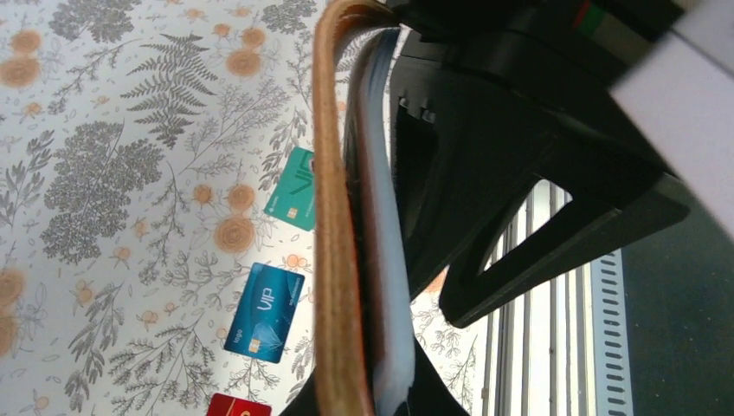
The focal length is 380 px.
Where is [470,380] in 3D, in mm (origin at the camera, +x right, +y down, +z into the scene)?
(100, 170, 366)

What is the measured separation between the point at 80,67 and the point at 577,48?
522 millimetres

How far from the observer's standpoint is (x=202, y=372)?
1.101 ft

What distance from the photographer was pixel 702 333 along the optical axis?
1.345 ft

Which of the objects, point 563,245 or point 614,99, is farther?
point 563,245

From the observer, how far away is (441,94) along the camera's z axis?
9.4 cm

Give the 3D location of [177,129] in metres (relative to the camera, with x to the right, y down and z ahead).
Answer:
(-0.211, -0.085, 0.411)

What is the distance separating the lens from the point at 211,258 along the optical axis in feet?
1.214

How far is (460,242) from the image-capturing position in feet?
0.328

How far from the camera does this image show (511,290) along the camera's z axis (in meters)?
0.118

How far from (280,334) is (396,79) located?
0.298 metres

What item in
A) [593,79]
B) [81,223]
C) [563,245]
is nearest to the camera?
[593,79]

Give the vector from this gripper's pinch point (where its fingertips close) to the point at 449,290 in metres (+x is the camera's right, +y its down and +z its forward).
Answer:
(0.028, -0.003, 0.044)

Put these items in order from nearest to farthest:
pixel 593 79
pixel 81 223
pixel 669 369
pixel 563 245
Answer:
pixel 593 79 → pixel 563 245 → pixel 81 223 → pixel 669 369

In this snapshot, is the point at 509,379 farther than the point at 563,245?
Yes

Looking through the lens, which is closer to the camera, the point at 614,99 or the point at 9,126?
the point at 614,99

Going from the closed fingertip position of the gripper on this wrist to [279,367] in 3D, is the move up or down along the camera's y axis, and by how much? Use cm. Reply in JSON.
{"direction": "down", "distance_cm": 11.4}

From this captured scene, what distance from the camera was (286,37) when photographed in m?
0.473

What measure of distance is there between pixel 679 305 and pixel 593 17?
0.488 m

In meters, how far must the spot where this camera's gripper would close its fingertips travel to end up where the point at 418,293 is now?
0.026

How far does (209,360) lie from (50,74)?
361mm

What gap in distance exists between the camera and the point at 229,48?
0.456 meters

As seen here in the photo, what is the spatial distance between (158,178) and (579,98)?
410 mm

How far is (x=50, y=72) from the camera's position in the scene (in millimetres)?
413

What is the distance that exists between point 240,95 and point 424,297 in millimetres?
309

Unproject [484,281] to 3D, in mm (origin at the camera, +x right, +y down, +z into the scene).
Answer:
(39, 25, 126)

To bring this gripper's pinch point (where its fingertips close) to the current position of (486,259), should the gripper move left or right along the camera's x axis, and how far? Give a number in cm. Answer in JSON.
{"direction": "right", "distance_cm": 4.2}
